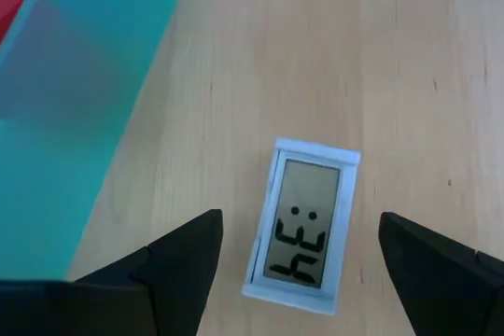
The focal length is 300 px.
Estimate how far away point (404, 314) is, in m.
0.121
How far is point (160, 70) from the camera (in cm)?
14.9
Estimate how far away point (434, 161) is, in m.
0.134
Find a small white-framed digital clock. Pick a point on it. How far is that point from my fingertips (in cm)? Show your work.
Where the fingertips would meet: pixel (299, 223), depth ≈ 11.0 cm
Small white-framed digital clock: pixel (299, 248), depth ≈ 11.6 cm
Forward = object depth - fingertip depth = 11.6 - 11.0 = 0.6 cm
Right of the fingertips ≈ 0.0 cm
Down from the fingertips ≈ 1.1 cm
Distance = sqrt(forward^2 + right^2 + down^2) = sqrt(0.6^2 + 0.0^2 + 1.1^2) = 1.3 cm
